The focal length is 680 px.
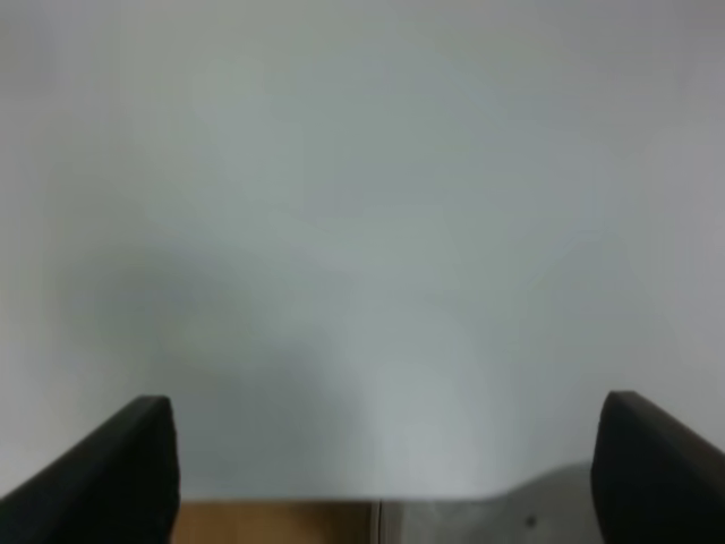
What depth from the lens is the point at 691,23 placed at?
23.9cm

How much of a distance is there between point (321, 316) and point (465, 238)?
0.063 metres

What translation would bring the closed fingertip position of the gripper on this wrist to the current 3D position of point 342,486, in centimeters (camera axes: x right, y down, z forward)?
(-1.5, 5.9, 16.9)

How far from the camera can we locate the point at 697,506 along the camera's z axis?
0.091 metres

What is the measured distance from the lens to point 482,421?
0.285m

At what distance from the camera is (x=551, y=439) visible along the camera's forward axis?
28.9cm

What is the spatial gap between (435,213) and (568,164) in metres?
0.051

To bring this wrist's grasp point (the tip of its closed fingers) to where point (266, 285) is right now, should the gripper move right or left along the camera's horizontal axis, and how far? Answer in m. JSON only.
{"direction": "left", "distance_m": 0.043}

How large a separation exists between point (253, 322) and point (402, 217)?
0.071m

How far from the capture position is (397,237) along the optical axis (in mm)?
259

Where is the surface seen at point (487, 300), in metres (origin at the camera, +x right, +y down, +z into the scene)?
(0.046, 0.010, 0.268)

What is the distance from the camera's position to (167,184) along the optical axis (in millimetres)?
250

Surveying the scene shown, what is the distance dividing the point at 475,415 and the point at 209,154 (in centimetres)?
14.8

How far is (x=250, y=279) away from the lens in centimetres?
26.2

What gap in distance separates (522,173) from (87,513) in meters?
0.201

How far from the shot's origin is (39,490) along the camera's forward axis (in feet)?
0.293

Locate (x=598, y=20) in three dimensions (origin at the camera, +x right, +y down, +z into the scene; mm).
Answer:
(79, -87, 238)

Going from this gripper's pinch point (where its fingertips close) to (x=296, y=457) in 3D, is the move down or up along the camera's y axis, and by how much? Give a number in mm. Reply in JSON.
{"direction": "down", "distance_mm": 45}

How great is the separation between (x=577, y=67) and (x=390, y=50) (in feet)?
0.216

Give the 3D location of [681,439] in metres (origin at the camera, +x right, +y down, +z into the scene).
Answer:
(0.046, 0.024, 0.103)

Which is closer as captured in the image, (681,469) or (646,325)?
(681,469)

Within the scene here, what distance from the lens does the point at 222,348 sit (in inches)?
10.65

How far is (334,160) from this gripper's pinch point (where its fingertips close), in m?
0.146

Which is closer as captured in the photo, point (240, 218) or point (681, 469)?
point (681, 469)
